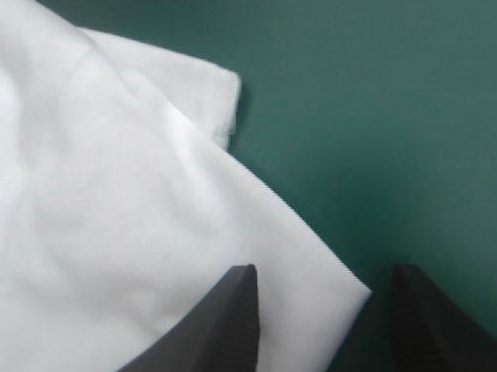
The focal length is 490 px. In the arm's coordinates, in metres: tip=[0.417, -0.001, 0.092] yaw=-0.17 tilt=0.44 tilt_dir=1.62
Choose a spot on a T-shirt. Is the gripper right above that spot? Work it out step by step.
T-shirt: pixel (129, 206)
Spot straight below the gripper: (322, 297)
Error right in the picture ≈ -0.053 m
Error up in the picture ≈ 0.022 m
Picture right, in the arm's axes = (cos(yaw), sin(yaw)) = (cos(-0.17), sin(-0.17)) = (0.986, -0.169)
Picture up, in the arm's axes = (-sin(yaw), cos(yaw)) = (0.169, 0.986)
Move = error right * picture right + error up * picture up = -0.053 * (0.986, -0.169) + 0.022 * (0.169, 0.986) = (-0.049, 0.031) m
New position = tip + move = (0.417, -0.001) + (-0.049, 0.031) = (0.368, 0.030) m
Distance to move = sqrt((-0.049)^2 + 0.031^2) = 0.058 m
Lined up (within 0.02 m)? 0.058 >= 0.02, so no
